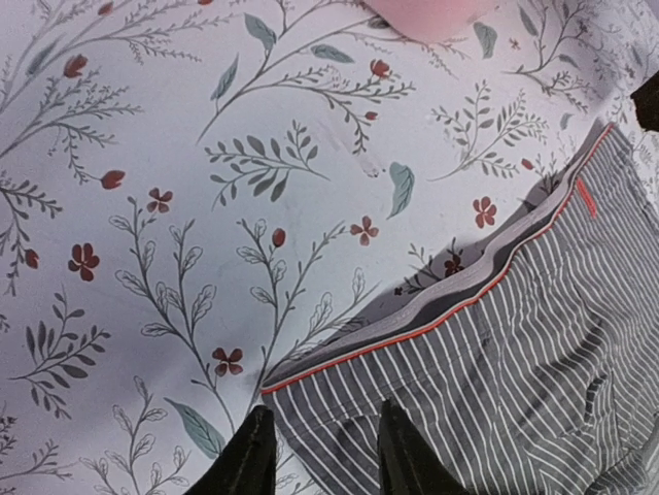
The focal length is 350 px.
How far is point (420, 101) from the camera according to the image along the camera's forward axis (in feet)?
0.56

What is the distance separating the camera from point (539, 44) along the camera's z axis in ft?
0.66

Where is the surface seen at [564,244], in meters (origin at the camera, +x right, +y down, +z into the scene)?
(0.138, 0.001, 0.171)

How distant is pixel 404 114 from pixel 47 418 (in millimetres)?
236

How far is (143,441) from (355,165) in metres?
0.16

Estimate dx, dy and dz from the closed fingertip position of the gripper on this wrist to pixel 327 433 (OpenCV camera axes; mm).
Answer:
(0, 34, 49)

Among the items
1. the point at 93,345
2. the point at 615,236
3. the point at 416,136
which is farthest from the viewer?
the point at 615,236

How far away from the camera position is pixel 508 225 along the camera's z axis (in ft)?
0.57

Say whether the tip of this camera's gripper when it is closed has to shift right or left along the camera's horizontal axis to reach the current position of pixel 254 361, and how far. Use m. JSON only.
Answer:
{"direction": "left", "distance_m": 0.031}

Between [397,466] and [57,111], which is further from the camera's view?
[57,111]

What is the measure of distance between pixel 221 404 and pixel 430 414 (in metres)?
0.10

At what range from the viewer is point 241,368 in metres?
0.14

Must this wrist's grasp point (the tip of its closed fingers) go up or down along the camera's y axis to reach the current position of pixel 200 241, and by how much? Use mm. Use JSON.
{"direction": "up", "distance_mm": 52}

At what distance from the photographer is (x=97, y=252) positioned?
13.3 cm

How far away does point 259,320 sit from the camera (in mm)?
145

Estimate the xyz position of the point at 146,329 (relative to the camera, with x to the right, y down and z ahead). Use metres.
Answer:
(-0.077, 0.037, 0.135)

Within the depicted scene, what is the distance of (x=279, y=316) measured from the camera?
146mm

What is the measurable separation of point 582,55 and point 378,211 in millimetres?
246

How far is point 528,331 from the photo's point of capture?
170 millimetres

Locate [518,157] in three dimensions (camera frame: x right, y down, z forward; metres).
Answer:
(0.112, -0.050, 0.181)

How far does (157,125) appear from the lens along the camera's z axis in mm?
144

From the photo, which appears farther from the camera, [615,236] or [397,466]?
[615,236]

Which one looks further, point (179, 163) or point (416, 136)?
point (416, 136)

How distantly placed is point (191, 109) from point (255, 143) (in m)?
0.04

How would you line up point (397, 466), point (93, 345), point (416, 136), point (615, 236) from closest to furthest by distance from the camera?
1. point (397, 466)
2. point (93, 345)
3. point (416, 136)
4. point (615, 236)

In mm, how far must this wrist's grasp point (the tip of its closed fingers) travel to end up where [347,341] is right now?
56

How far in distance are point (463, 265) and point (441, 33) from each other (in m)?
0.13
